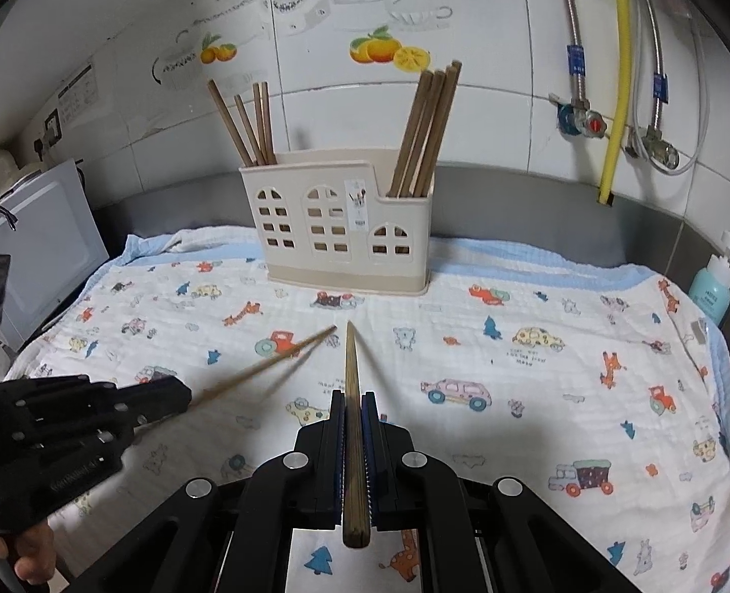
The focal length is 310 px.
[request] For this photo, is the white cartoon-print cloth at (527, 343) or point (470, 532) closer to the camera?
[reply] Point (470, 532)
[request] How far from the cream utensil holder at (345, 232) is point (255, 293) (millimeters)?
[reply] 132 millimeters
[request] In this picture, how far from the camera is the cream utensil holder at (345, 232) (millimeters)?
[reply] 301 millimeters
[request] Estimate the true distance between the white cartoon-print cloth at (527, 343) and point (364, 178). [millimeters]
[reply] 211 millimeters
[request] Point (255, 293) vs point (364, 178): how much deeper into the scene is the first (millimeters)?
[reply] 88 millimeters
